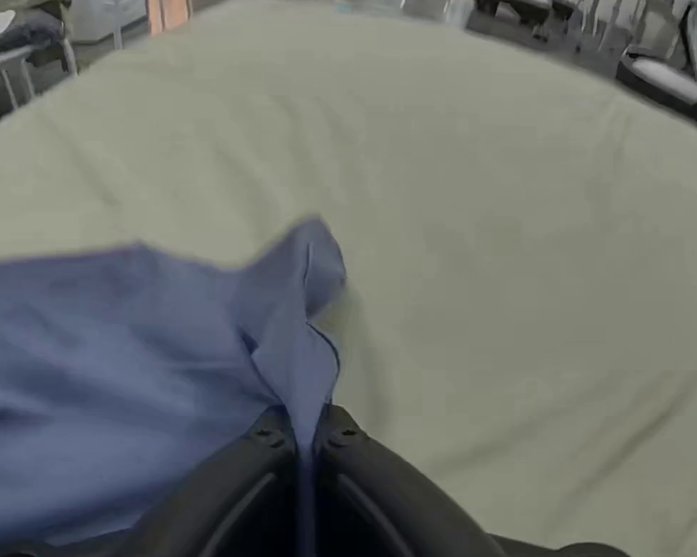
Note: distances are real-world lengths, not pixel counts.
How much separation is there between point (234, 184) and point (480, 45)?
0.636 metres

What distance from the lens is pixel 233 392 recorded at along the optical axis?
16.5 centimetres

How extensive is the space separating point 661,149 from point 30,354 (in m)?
0.799

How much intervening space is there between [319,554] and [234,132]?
35.7 centimetres

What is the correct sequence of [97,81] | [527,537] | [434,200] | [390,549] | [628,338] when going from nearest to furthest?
[390,549] < [527,537] < [628,338] < [434,200] < [97,81]

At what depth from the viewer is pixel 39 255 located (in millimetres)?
230

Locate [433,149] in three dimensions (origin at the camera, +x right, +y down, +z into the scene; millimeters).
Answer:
(86, -125, 382)

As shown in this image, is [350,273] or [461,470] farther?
[350,273]

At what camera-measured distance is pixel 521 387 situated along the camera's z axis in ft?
0.737

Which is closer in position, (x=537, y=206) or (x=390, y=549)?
(x=390, y=549)

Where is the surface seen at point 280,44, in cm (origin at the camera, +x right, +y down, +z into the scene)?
(-9.9, -35.7, 54.5)

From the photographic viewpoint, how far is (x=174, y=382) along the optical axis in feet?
0.552

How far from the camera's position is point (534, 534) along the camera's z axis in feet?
0.557

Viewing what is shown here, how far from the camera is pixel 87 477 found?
13.3 cm

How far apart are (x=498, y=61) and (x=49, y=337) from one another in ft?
2.466

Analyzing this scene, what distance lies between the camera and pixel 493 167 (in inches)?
14.88

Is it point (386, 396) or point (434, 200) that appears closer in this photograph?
point (386, 396)

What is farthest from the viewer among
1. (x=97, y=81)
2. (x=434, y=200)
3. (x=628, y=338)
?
(x=97, y=81)

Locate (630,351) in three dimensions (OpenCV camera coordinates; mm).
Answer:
(205, 58, 250)

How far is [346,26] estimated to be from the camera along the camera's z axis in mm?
646

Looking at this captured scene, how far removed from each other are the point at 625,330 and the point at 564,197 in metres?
0.155

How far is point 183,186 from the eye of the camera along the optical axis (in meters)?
0.297

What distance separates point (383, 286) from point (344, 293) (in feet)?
0.086
